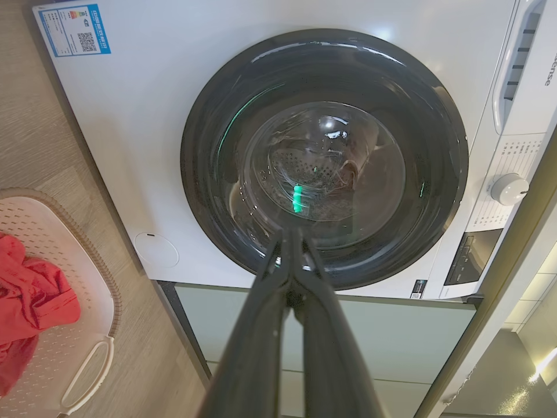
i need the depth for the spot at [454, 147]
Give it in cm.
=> ~38.3 cm
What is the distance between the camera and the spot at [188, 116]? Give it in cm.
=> ~45.3 cm
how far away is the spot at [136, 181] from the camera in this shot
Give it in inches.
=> ~23.0 in
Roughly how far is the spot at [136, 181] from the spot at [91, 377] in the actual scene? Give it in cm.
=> ~34.0 cm
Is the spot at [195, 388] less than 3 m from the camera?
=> yes
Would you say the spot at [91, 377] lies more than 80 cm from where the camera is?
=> no
